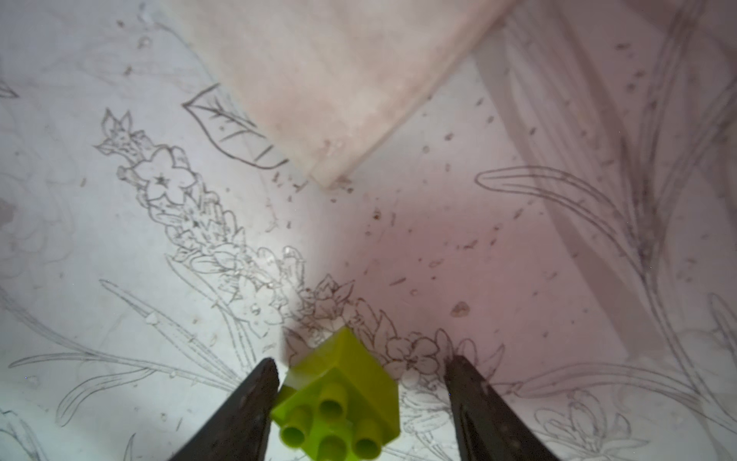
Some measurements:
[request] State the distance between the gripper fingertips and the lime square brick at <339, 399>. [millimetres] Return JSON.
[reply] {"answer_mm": 21}
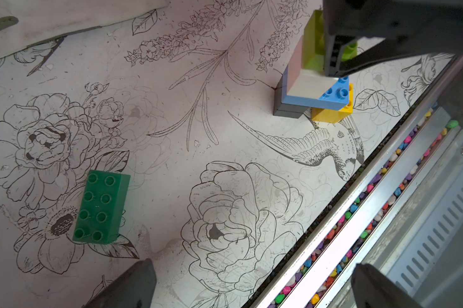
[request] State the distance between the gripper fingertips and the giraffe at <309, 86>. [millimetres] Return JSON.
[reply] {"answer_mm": 142}
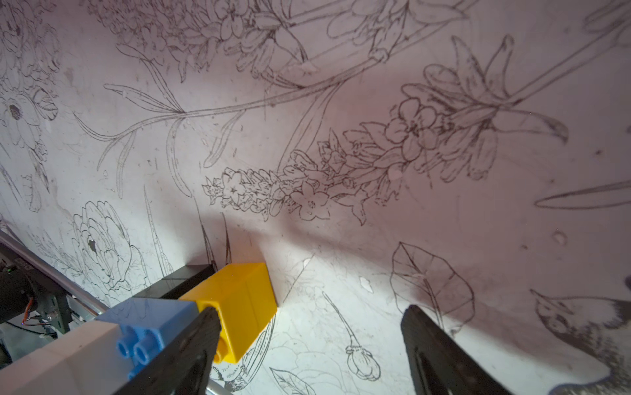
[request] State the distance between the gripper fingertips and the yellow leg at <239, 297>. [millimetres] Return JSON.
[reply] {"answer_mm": 45}
